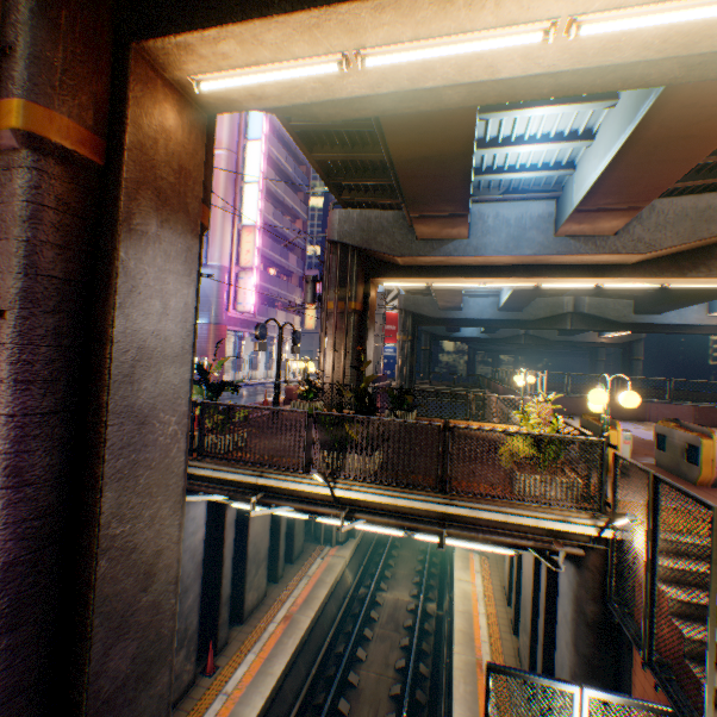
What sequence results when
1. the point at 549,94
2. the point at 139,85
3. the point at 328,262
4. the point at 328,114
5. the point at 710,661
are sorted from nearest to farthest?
1. the point at 710,661
2. the point at 139,85
3. the point at 549,94
4. the point at 328,114
5. the point at 328,262

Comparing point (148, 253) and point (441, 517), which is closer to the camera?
point (148, 253)

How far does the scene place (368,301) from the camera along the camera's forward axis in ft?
60.3

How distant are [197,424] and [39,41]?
24.4 feet

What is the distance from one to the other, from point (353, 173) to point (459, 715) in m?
16.8

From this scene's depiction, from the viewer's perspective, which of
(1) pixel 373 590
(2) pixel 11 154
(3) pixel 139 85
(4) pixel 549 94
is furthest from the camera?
(1) pixel 373 590

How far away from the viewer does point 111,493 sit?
194 inches

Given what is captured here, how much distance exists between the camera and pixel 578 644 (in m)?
6.53

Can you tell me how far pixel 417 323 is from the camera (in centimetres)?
3965

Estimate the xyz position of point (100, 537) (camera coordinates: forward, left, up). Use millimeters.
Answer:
(4823, 3241, -2243)

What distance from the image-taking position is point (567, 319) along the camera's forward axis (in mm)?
36142

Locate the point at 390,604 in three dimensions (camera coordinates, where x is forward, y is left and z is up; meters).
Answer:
(15.55, -1.26, -9.84)

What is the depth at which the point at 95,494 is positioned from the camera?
15.9 ft

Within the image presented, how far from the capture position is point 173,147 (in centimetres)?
556

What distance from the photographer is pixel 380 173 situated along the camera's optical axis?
46.6 ft

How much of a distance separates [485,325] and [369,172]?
88.2ft

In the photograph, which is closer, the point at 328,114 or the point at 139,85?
the point at 139,85

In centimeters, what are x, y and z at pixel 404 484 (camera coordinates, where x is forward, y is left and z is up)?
(686, -82, -223)

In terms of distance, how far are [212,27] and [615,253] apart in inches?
603

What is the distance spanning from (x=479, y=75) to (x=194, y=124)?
4332 mm

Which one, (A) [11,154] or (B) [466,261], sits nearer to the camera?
(A) [11,154]

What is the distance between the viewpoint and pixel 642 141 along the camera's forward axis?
28.5 ft

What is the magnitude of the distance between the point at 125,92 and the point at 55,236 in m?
2.13
